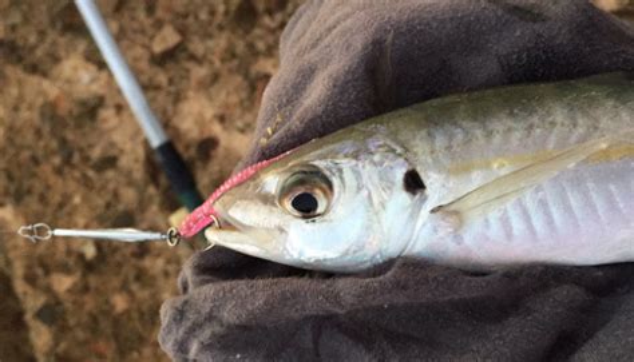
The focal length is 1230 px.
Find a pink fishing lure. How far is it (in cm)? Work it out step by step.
Position in the image: (207, 206)
Edges: (181, 234), (290, 151)
Span in the image = √((290 - 181)² + (234 - 151)²) = 137 px
True span ≈ 4.2 cm
Depth = focal length · true span / span in the image = 1230 · 4.2 / 137 = 37.7 cm
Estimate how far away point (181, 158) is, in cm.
54.4
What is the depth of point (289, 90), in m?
0.404
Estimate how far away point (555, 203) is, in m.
0.352
